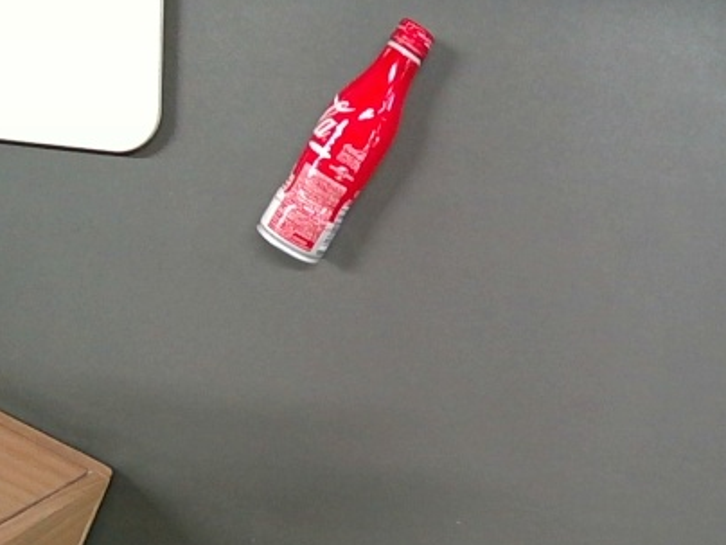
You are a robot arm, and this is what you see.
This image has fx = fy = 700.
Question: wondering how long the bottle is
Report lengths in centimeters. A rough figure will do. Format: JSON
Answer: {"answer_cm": 19}

